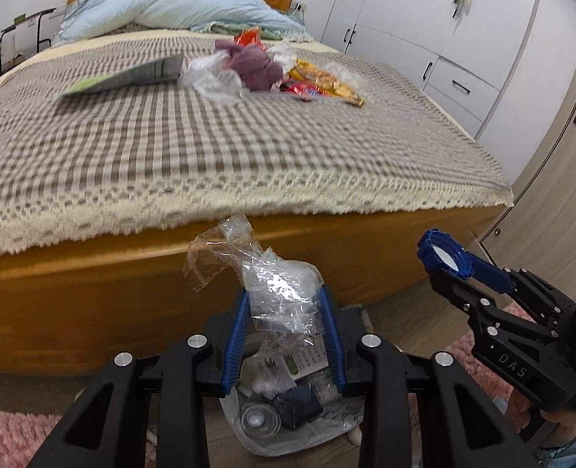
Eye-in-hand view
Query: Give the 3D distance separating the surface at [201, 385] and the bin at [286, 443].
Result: 33.0 cm.
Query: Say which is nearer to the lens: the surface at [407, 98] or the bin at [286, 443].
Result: The bin at [286, 443].
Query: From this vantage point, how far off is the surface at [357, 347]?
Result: 7.5 cm.
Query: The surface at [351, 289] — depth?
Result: 37.1 cm.
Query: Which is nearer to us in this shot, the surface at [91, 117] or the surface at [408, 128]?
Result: The surface at [91, 117].
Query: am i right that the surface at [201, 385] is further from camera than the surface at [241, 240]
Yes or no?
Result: No.
